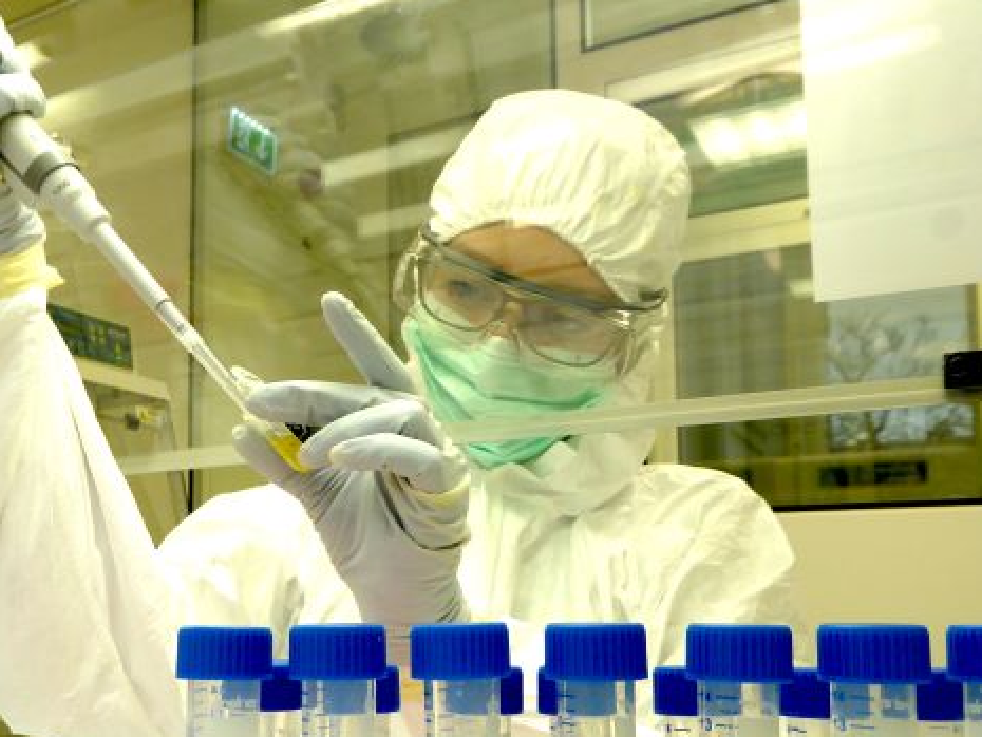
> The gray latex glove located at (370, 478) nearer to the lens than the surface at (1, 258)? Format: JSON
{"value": true}
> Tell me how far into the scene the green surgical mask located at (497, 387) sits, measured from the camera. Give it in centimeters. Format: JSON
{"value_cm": 81.5}
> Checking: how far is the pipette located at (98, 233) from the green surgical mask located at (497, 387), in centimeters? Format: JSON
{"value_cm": 29.7}
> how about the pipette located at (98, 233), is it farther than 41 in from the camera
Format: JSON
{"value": false}
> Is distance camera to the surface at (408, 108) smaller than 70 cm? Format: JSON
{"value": false}
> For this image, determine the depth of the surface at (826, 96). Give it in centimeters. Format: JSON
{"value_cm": 65.7}
